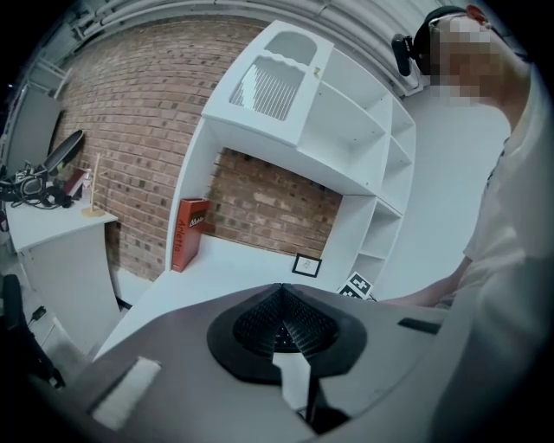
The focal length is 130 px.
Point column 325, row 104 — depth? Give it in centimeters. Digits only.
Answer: 45.0
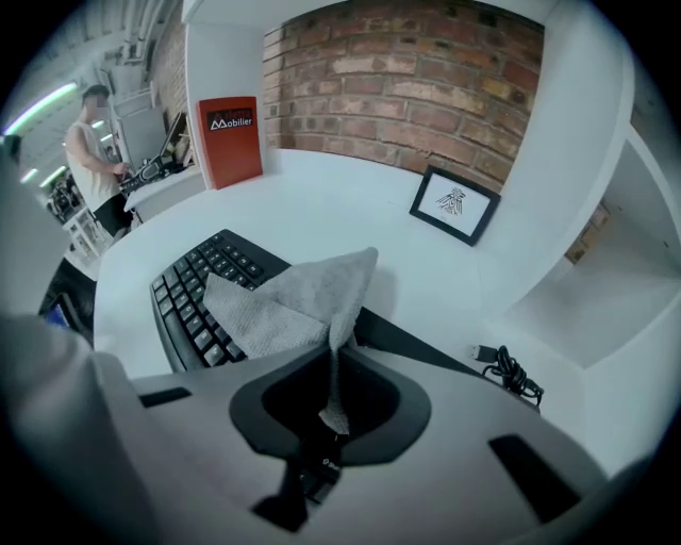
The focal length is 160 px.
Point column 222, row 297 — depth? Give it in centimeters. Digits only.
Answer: 12.6
